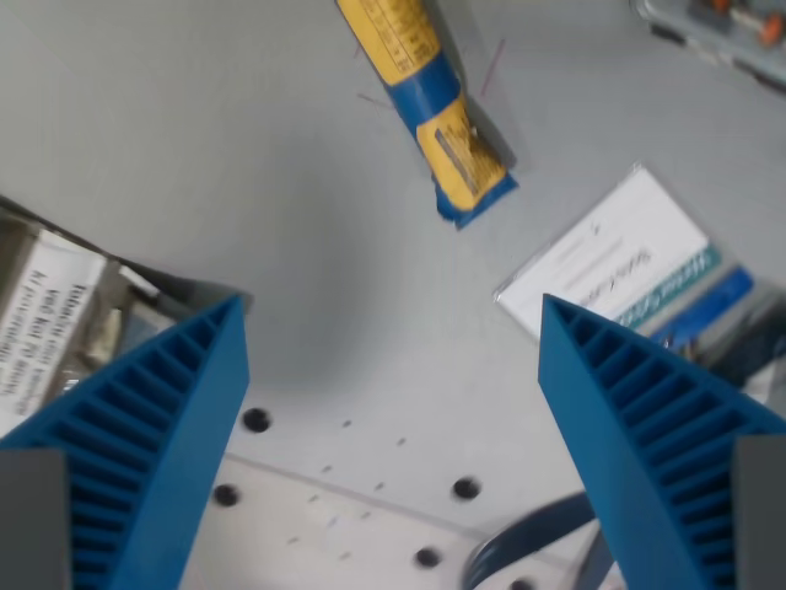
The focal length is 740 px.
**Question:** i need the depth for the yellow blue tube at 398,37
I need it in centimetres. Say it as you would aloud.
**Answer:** thirty-three centimetres

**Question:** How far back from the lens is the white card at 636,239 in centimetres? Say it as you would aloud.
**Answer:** forty centimetres

